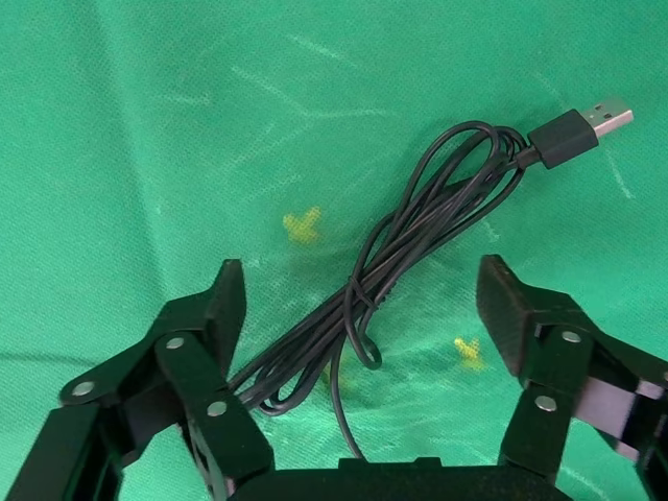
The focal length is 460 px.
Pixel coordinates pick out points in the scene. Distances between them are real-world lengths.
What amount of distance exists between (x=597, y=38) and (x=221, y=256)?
0.506ft

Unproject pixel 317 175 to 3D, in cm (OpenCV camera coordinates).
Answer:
(-0.6, -2.6, 16.0)

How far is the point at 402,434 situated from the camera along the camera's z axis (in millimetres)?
175

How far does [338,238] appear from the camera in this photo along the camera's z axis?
163 mm

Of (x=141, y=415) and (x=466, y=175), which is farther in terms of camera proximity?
(x=466, y=175)

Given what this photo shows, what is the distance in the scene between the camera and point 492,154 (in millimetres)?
150

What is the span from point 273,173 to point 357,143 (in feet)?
0.102

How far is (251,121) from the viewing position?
0.156 meters

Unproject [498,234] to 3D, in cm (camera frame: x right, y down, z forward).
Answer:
(6.1, -0.6, 16.8)

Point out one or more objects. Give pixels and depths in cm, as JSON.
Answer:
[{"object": "USB plug", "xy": [581, 128], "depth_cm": 14.6}]

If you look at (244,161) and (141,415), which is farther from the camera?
(244,161)

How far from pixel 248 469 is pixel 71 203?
123 millimetres

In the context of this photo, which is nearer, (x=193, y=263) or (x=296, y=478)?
(x=296, y=478)

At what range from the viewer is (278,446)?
17.4cm

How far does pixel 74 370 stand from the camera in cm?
16.3

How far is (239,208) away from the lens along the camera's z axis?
0.160 meters

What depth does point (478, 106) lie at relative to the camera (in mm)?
161

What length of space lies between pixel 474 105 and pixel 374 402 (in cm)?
11.5
